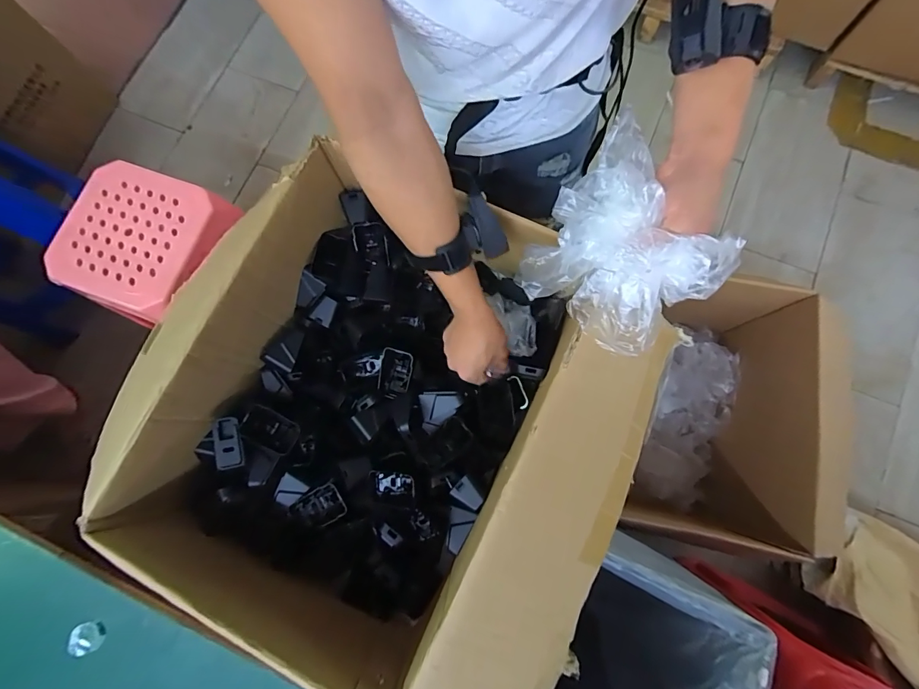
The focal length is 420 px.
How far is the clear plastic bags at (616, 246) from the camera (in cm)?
37.5
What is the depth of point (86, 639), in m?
0.45
